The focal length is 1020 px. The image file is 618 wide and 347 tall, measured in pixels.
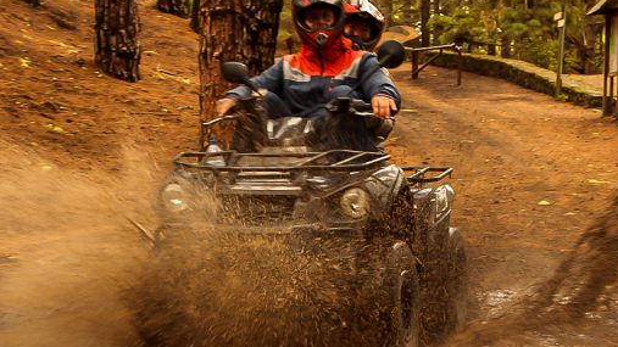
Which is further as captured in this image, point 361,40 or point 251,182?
point 361,40

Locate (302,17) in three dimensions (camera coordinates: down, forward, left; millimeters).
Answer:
(-1238, 8103, 50)

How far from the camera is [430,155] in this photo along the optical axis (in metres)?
18.1

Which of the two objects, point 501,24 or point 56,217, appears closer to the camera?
point 56,217

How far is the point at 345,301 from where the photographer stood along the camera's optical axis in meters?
6.11

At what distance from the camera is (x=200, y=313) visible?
604 centimetres

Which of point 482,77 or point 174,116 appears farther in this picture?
point 482,77

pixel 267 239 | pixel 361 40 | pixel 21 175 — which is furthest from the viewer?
pixel 21 175

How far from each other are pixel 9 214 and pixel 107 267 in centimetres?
588

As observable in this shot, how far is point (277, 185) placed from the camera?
6532 millimetres

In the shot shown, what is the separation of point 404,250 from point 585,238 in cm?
588

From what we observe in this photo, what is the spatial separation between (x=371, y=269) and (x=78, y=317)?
7.34 ft

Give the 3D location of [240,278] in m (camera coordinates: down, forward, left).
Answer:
(0.62, 5.98, 0.40)

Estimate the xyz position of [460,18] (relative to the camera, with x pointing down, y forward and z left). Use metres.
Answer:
(-6.61, 43.84, -6.44)

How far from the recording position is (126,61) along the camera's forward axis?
1921cm

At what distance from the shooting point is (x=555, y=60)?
48883 mm

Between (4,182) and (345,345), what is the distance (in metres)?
8.37

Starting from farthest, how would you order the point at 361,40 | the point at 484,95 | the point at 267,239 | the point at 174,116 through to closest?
the point at 484,95 → the point at 174,116 → the point at 361,40 → the point at 267,239

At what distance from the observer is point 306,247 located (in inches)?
241

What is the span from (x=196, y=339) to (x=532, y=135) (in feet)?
50.3

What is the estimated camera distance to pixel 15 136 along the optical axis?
1463cm

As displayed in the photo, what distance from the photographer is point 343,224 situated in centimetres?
631

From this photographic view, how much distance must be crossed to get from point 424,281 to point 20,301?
3.20m
